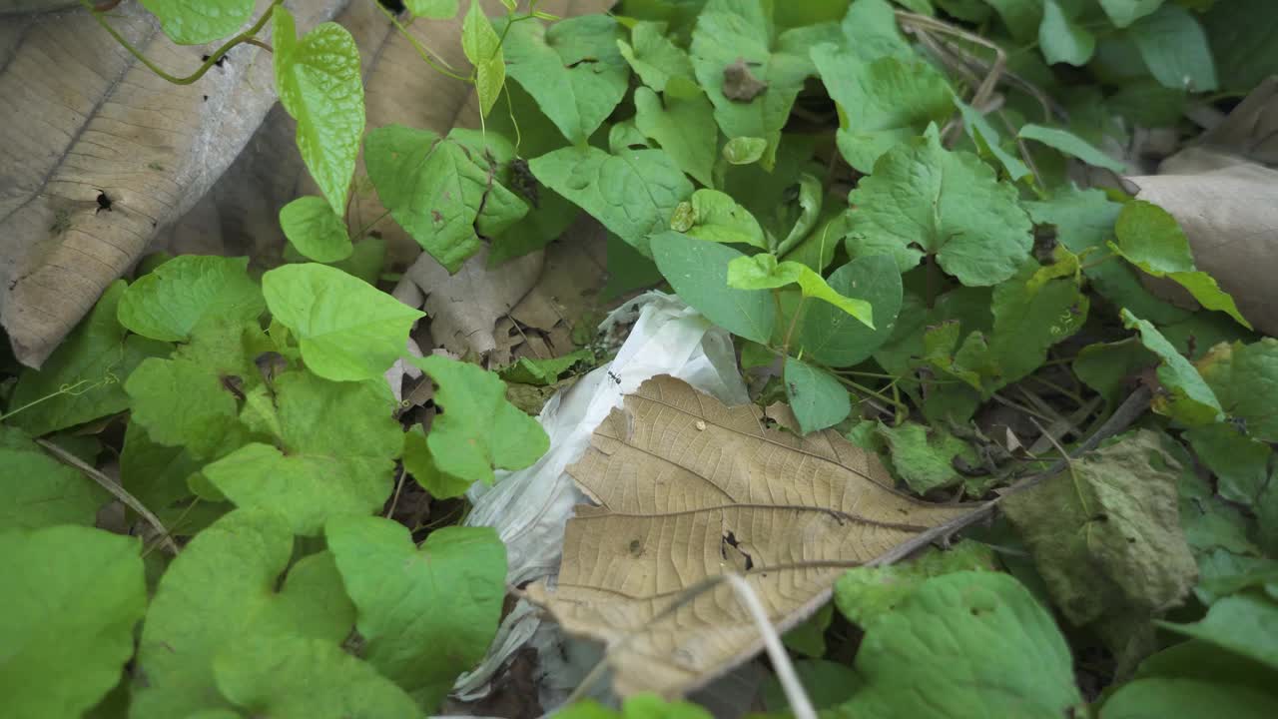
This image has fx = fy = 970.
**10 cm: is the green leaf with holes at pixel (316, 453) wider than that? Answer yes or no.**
No

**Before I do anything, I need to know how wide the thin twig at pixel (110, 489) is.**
The span of the thin twig at pixel (110, 489) from edge to edge is 0.4 cm.

